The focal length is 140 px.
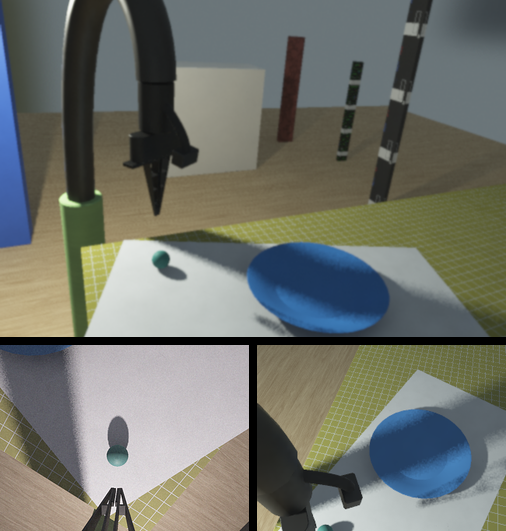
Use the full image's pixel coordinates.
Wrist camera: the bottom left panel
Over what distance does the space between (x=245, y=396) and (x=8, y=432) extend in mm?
365

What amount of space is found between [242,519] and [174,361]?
1.476m

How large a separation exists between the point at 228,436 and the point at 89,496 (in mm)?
243

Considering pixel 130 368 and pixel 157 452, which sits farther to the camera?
pixel 157 452

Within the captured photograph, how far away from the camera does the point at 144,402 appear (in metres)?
0.213

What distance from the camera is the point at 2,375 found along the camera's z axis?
0.694 ft

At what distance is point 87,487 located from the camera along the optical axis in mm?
238

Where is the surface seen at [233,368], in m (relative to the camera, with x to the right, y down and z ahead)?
(0.154, -0.099, 0.201)

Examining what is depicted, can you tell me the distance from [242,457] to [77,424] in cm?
125.8

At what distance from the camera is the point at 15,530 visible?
3.936ft

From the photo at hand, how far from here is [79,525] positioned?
3.856ft

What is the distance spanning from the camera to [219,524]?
113.8 cm

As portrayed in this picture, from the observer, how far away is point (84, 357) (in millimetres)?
204

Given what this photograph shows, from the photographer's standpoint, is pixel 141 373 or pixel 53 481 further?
pixel 53 481

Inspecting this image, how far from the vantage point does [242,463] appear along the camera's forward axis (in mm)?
1048

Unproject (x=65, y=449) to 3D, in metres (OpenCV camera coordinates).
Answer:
(-0.095, 0.018, 0.228)

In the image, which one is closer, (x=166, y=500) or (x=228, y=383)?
(x=228, y=383)
